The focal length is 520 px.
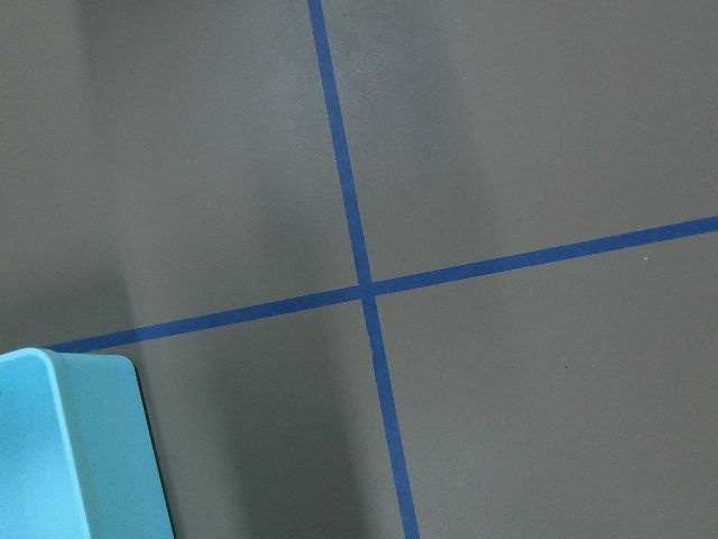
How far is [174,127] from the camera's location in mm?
390

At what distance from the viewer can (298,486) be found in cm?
36.3

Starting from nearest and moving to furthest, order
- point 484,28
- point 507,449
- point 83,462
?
1. point 83,462
2. point 507,449
3. point 484,28

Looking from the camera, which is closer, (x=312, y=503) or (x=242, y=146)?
(x=312, y=503)

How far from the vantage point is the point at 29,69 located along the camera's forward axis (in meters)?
0.40

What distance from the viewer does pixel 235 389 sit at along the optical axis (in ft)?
1.22

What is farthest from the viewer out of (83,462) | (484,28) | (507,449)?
(484,28)

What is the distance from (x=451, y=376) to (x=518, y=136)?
0.583 ft

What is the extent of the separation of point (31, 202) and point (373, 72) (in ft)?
0.91

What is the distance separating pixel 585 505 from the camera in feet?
1.15

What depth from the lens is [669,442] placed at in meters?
0.35

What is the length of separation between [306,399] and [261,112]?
8.37 inches

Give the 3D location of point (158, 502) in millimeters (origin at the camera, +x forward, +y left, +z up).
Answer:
(350, 136, -159)

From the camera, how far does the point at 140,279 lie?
382 mm

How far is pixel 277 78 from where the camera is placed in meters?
0.39

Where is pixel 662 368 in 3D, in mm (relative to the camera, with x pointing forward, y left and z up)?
(352, -207, -69)

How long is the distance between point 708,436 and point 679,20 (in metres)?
0.29

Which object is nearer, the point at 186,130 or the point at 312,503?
the point at 312,503

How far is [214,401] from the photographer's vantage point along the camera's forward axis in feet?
1.22

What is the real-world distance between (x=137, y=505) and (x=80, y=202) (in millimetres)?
221

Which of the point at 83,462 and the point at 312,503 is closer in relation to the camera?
the point at 83,462

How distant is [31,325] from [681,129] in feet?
1.61

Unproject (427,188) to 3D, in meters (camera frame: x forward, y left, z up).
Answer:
(0.373, -0.050, 0.057)
